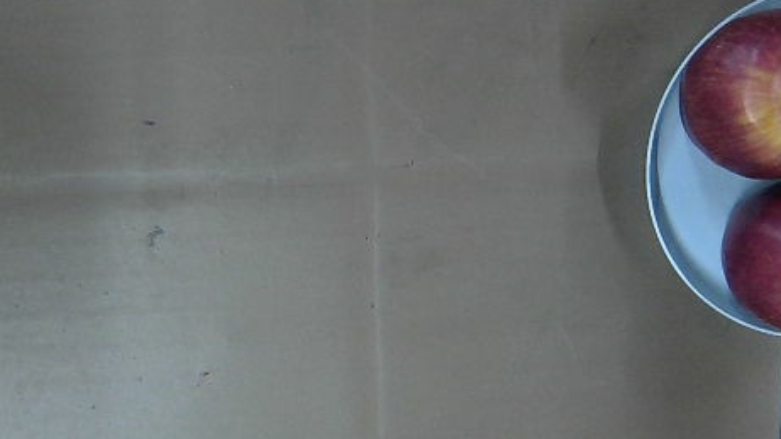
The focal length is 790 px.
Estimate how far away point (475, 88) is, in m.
0.418
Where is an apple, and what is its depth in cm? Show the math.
Position in the image: (776, 83)
Edges: (775, 11), (775, 178)
Apparent size = 178 - 11 = 167 px
Real size ~ 7.7 cm
Depth = focal length * real size / apparent size = 790 * 7.7 / 167 = 36.4 cm
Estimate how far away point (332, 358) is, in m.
0.435
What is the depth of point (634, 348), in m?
0.434
